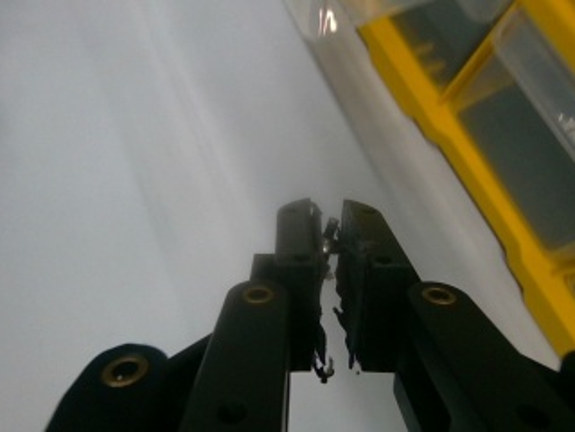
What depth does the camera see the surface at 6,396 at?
216 mm

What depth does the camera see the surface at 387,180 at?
266 mm

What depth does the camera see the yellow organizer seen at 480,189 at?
246 mm

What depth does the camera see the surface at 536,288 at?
228 mm

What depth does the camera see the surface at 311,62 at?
290 mm

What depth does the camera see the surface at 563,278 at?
223 mm

